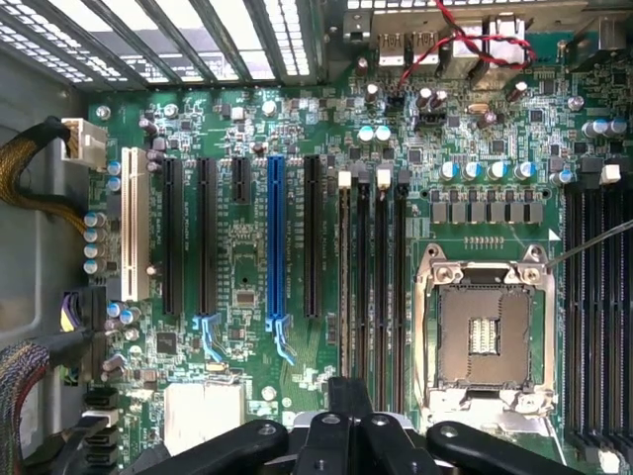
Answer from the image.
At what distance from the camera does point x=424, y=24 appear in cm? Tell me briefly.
19.4 centimetres or so.
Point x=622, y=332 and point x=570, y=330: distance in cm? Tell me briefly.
Around 2.9 centimetres.
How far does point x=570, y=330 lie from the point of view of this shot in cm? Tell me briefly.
21.1 centimetres, roughly.
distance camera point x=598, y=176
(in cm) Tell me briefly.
Somewhere near 19.8 centimetres.
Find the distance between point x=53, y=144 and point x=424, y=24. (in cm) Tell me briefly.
Best guess: 21.0 centimetres.
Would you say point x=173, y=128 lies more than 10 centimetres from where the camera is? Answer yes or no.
Yes.
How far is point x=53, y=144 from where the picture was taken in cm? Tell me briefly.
Approximately 21.6 centimetres.
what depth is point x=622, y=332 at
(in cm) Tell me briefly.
Estimated at 21.1 centimetres.
